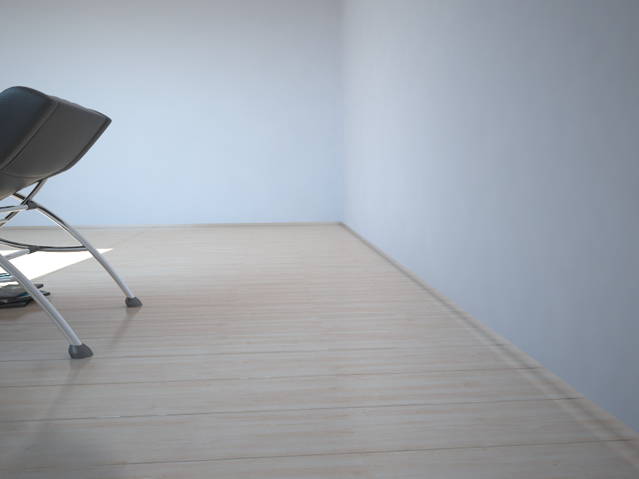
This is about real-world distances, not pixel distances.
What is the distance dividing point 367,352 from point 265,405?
0.56 m

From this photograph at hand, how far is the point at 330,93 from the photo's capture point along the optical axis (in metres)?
6.71

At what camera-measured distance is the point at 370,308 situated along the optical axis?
266cm

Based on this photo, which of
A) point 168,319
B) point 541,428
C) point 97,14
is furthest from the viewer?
point 97,14

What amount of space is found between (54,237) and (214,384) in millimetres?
4742

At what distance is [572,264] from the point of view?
156 centimetres

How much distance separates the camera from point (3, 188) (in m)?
2.19

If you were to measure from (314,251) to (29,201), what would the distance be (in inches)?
94.7

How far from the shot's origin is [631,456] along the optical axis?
1.26 metres

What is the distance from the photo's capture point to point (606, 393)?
1.41 m

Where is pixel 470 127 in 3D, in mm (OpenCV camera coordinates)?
(641, -475, 2345)

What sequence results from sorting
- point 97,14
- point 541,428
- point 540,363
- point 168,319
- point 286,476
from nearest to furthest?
point 286,476
point 541,428
point 540,363
point 168,319
point 97,14

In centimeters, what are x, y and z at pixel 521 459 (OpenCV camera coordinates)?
(46, 50, 126)

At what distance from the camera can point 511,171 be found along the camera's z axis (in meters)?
1.95

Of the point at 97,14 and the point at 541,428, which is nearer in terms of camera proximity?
the point at 541,428

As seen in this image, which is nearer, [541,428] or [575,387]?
[541,428]

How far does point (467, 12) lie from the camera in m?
2.36

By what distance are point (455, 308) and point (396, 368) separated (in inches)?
33.1

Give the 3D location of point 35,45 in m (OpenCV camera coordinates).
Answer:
(-3.27, -2.24, 6.37)

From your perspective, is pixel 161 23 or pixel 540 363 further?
pixel 161 23

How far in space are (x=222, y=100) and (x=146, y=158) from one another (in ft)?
3.76

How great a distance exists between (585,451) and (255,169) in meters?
5.79

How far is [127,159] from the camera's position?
6.61 metres
